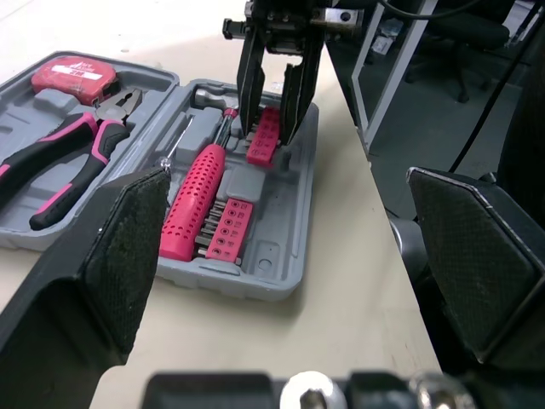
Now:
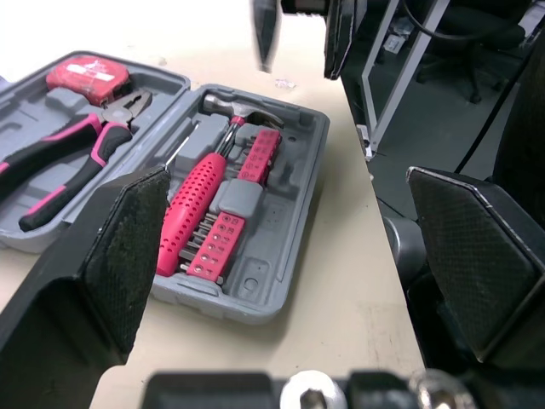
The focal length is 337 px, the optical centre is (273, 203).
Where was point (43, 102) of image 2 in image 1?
[30, 104]
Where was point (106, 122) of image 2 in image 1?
[101, 120]
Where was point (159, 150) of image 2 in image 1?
[159, 144]
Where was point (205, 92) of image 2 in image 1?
[195, 87]
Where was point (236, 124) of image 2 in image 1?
[230, 116]
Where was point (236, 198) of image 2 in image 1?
[241, 184]
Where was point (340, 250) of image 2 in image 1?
[343, 228]
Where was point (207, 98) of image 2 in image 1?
[198, 92]
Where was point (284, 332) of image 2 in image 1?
[303, 306]
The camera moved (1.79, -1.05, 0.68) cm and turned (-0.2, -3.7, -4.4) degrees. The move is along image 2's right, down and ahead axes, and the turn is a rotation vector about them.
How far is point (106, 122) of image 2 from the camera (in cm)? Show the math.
In image 1: (101, 120)
Lens distortion: small
With the camera's turn undone = (101, 120) rotated by (0.2, 3.7, 4.4) degrees = (134, 109)
Disparity in x = 134 - 106 = 28 px
Pixels from centre = 134 - 273 = -139 px
Depth = (focal length × move right - pixels from centre × move ahead) / disparity = (337 × 1.79 - (-139) × 0.68) / 28 = (603.23 - (-94.52)) / 28 = 697.75 / 28 = 24.9 cm
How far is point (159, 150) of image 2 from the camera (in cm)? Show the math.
In image 1: (159, 144)
Lens distortion: small
With the camera's turn undone = (159, 144) rotated by (0.2, 3.7, 4.4) degrees = (187, 136)
Disparity in x = 187 - 159 = 28 px
Pixels from centre = 187 - 273 = -86 px
Depth = (focal length × move right - pixels from centre × move ahead) / disparity = (337 × 1.79 - (-86) × 0.68) / 28 = (603.23 - (-58.48)) / 28 = 661.71 / 28 = 23.6 cm
